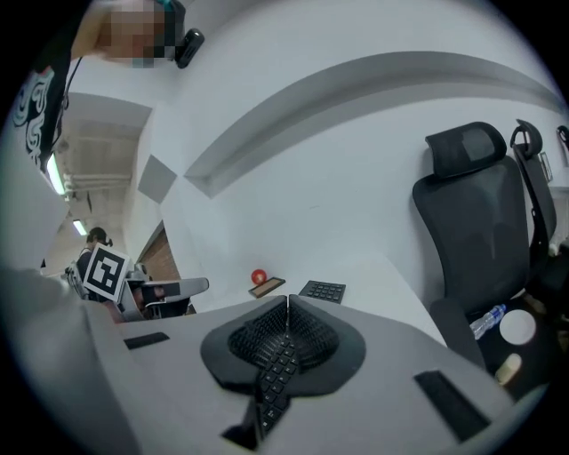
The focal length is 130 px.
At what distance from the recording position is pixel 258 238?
2.337 ft

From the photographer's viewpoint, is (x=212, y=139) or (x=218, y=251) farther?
(x=218, y=251)

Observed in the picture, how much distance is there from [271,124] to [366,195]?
556mm

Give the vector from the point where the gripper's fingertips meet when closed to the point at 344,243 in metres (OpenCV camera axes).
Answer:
(0.258, 0.018, 0.439)

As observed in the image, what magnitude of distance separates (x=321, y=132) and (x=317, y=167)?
163 millimetres

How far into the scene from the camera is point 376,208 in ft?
1.565

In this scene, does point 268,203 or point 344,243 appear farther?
point 268,203

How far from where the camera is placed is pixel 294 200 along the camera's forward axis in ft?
1.988

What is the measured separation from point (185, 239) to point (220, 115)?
0.707m

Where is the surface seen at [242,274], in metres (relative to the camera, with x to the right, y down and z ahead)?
(-0.274, 0.301, 0.801)

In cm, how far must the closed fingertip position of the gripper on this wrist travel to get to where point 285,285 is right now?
54.6

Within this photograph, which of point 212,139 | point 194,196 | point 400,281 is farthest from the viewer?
point 194,196

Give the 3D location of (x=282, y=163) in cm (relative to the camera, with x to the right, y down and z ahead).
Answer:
(-1.7, -30.1, 60.3)

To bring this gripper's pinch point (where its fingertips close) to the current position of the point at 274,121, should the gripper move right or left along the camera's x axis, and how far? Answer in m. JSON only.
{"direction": "left", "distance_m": 0.049}

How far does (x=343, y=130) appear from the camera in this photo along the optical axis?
477 millimetres

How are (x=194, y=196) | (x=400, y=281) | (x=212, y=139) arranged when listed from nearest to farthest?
(x=400, y=281), (x=212, y=139), (x=194, y=196)

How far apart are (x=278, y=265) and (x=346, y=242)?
14.00 inches

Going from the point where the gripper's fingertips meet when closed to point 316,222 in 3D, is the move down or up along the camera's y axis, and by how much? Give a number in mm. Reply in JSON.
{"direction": "up", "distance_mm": 70}

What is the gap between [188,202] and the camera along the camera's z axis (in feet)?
2.241

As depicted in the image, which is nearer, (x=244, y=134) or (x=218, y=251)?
(x=244, y=134)

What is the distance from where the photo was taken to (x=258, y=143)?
63.5cm

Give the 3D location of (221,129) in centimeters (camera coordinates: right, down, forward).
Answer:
(-29.5, -45.0, 50.8)

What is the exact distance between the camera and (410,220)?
0.426 meters

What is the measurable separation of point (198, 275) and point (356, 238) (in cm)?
86.8

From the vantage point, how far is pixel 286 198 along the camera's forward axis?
0.620 metres

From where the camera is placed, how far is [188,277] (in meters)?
0.767

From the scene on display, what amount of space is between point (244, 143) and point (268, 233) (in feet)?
1.654
